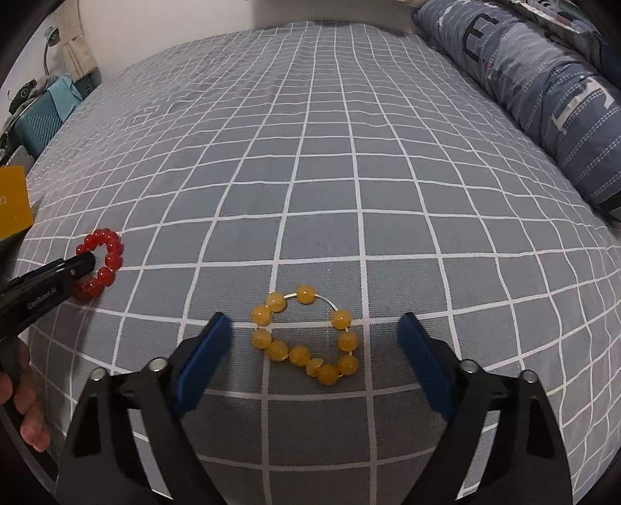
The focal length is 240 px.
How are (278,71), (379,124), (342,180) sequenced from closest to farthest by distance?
1. (342,180)
2. (379,124)
3. (278,71)

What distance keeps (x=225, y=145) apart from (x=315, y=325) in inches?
8.00

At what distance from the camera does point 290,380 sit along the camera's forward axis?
0.102 meters

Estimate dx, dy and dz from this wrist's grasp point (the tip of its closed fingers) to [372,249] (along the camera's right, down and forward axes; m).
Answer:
(0.032, -0.038, 0.012)

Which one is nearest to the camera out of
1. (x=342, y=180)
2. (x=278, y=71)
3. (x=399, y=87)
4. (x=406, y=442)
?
(x=406, y=442)

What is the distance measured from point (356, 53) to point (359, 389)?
0.670m

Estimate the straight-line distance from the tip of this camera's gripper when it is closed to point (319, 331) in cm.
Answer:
1.5

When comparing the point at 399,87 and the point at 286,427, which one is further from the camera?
the point at 399,87

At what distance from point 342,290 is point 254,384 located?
6.7 centimetres

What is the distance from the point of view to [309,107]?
27.0 cm

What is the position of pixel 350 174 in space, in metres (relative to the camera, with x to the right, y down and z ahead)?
(0.027, -0.063, 0.184)

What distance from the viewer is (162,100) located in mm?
345

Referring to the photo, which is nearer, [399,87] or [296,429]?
[296,429]

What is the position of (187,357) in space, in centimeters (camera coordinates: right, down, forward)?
(-4.6, 3.7, 7.0)

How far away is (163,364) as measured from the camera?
0.062 meters

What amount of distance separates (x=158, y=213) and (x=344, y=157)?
167 mm

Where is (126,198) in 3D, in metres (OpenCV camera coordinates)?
(-0.192, -0.054, 0.179)

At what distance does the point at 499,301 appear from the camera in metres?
0.117

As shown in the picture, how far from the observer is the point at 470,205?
0.537 feet

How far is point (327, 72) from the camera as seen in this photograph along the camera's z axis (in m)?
0.366

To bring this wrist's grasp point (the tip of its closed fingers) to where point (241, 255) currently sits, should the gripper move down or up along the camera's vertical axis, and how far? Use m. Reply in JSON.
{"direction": "up", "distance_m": 0.035}

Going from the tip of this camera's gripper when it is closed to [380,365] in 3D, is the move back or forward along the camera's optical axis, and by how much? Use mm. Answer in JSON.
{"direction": "back", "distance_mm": 25}

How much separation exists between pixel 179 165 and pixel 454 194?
0.258m

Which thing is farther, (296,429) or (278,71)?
(278,71)

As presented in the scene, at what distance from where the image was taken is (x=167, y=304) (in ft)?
0.396

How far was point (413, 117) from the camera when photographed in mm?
258

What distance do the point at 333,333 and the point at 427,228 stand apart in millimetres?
95
